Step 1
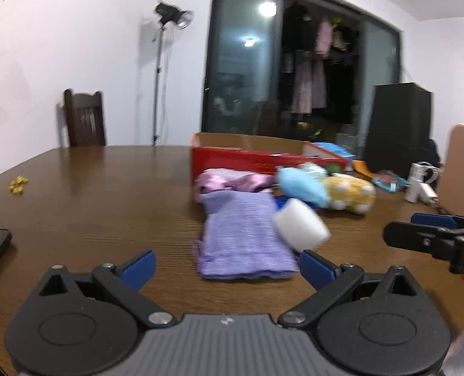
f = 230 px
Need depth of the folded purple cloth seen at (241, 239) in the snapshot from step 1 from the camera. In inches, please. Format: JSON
{"value_in": 8.9}
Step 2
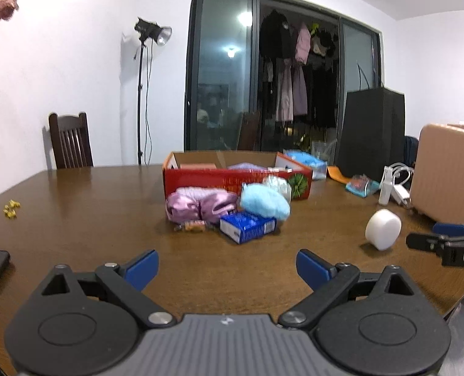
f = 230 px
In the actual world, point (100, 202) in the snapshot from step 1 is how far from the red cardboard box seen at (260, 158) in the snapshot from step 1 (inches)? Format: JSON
{"value_in": 11.3}
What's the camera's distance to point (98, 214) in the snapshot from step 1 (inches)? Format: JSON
{"value_in": 11.1}
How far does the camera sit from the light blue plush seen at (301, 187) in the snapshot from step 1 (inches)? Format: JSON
{"value_in": 11.7}
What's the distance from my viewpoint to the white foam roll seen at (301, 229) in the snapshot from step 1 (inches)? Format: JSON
{"value_in": 8.9}
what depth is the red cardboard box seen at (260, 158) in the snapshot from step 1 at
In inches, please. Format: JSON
{"value_in": 16.5}
